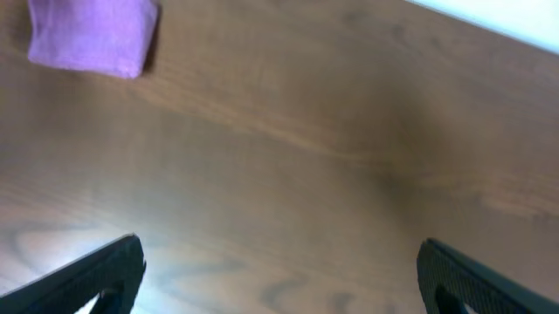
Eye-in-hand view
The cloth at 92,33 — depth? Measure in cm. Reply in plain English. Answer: Roughly 39.5 centimeters.
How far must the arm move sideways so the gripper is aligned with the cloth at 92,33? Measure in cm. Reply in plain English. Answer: Just about 26.3 centimeters to the left.
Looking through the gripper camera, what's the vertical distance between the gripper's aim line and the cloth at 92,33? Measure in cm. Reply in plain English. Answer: Target offset 6.4 centimeters up.
